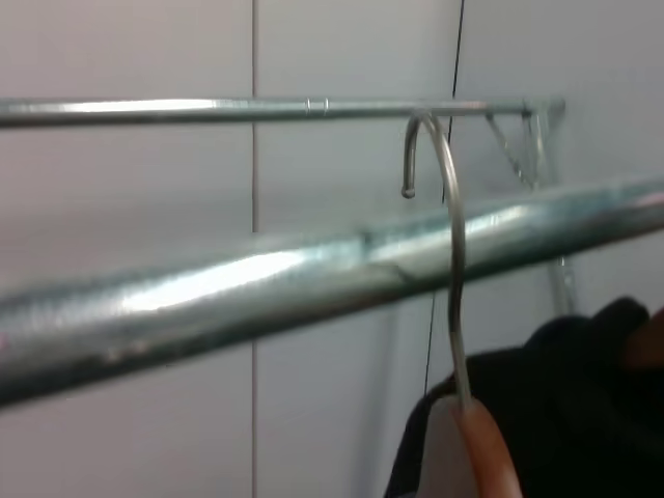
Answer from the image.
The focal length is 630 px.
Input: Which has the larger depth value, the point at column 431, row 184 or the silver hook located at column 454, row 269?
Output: The point at column 431, row 184
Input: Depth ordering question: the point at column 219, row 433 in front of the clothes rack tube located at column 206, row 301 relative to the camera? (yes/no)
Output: No
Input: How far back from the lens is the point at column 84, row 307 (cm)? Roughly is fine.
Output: 13 centimeters
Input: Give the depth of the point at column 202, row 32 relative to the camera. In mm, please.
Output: 739 millimeters
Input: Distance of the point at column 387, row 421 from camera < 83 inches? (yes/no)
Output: Yes
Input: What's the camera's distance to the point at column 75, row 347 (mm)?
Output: 126 millimeters
